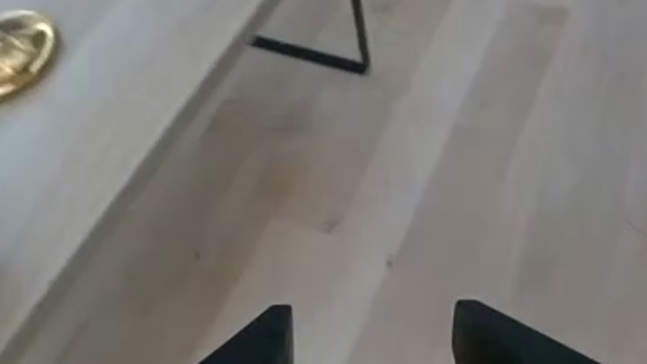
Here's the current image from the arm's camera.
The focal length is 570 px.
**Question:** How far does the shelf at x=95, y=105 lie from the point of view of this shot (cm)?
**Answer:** 28.1

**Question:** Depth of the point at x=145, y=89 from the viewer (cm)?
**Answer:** 28.4

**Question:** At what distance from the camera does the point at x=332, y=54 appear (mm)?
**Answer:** 483

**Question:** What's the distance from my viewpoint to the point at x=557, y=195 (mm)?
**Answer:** 373

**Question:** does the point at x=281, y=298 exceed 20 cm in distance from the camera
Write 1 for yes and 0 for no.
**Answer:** 1

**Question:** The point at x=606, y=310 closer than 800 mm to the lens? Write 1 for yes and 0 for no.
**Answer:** 1

